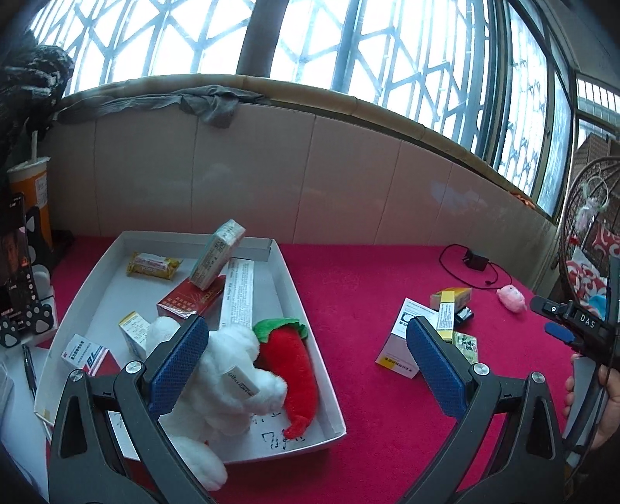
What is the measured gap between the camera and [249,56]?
14.62 inches

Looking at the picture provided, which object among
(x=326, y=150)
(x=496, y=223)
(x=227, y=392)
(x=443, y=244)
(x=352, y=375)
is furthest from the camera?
(x=496, y=223)

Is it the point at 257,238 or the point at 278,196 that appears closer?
the point at 257,238

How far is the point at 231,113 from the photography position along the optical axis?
1.003 feet

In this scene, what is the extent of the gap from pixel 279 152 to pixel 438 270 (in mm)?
424

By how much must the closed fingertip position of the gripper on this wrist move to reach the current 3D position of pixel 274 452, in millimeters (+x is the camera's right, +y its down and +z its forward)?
(-25, 121, 9)

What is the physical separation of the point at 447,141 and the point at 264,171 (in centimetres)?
50.9

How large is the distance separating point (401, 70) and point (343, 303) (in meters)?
0.749

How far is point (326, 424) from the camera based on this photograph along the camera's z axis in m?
0.159

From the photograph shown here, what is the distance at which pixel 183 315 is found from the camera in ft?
0.713

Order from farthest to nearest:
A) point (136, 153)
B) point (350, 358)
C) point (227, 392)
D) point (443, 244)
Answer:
1. point (443, 244)
2. point (136, 153)
3. point (350, 358)
4. point (227, 392)

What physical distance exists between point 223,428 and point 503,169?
1490mm

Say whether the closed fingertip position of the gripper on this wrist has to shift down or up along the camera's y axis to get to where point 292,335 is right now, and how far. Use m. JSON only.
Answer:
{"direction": "down", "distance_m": 0.039}

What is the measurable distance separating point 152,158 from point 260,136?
0.187 meters

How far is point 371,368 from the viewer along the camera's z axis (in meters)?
0.239

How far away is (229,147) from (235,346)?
338 mm

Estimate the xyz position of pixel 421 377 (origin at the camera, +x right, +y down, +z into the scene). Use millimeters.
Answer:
(135, 144, 231)

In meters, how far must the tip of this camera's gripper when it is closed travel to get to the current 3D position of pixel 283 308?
0.167

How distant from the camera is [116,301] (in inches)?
8.88

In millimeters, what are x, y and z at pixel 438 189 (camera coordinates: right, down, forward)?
(341, -169, 537)

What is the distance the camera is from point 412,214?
54.5cm

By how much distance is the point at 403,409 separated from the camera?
7.55 inches

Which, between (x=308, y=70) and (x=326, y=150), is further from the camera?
(x=308, y=70)

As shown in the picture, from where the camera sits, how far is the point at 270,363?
0.186 metres

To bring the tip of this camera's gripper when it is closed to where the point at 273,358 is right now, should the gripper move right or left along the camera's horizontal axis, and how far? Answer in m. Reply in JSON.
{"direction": "left", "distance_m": 0.028}

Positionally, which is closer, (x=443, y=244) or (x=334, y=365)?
(x=334, y=365)

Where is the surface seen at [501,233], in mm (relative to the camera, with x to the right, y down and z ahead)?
(839, -92, 776)
